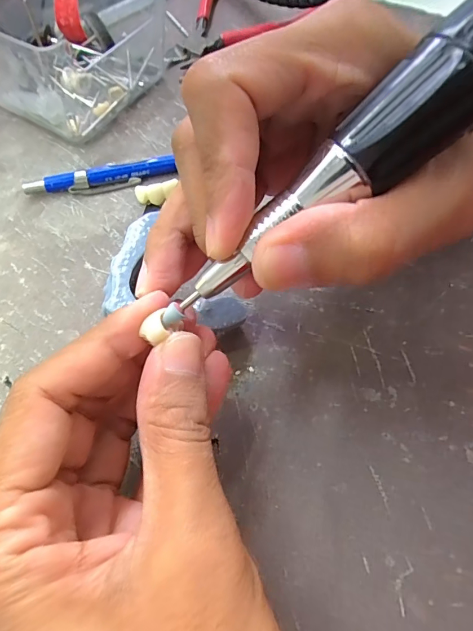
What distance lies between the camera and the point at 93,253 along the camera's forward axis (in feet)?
0.66

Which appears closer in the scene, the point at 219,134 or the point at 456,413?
the point at 219,134

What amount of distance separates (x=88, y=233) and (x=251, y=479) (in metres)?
0.14

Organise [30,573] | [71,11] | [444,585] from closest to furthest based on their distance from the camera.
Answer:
[30,573], [444,585], [71,11]

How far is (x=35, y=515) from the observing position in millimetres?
100

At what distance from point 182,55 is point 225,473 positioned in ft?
0.84

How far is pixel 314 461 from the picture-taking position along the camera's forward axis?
0.17m

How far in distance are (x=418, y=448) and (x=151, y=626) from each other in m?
0.12

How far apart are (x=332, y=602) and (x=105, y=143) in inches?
9.34

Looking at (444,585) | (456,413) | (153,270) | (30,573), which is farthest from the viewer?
(456,413)

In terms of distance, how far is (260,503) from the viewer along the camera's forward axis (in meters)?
0.16

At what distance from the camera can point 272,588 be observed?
15.0 cm

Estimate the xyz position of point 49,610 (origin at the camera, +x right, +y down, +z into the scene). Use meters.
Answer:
(-0.038, 0.059, 0.088)

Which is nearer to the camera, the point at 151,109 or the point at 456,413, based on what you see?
the point at 456,413

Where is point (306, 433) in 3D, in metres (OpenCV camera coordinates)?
(0.027, 0.045, 0.172)

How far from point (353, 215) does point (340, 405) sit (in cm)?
9.7

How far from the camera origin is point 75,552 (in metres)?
0.10

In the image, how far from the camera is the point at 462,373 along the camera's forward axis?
0.19 meters

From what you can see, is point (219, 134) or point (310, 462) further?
point (310, 462)

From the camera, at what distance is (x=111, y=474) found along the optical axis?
0.14 m

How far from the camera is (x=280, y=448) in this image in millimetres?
169

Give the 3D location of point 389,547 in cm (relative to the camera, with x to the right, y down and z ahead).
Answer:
(5.2, 7.9, 15.7)

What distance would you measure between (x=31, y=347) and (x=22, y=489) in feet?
0.30
